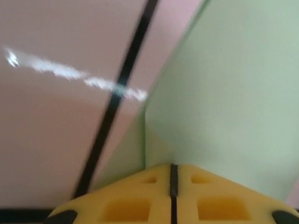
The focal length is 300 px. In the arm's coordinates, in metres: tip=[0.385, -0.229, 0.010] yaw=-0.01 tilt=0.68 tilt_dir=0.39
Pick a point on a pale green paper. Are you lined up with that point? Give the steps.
Pale green paper: pixel (262, 75)
Going straight down, the gripper lands at: (170, 174)
Gap right in the picture ≈ 0.042 m
Gap up in the picture ≈ 0.027 m
Picture right, in the arm's axes = (cos(yaw), sin(yaw)) = (cos(-0.01), sin(-0.01)) = (1.000, -0.010)
Picture up, in the arm's axes = (-sin(yaw), cos(yaw)) = (0.010, 1.000)
Move = gap right × picture right + gap up × picture up = 0.042 × (1.000, -0.010) + 0.027 × (0.010, 1.000) = (0.042, 0.027) m
Target = tip + move = (0.385, -0.229) + (0.042, 0.027) = (0.427, -0.202) m
Length of the move = √(0.042² + 0.027²) = 0.050 m
Lined up (within 0.02 m)? 0.050 ≥ 0.02, so no
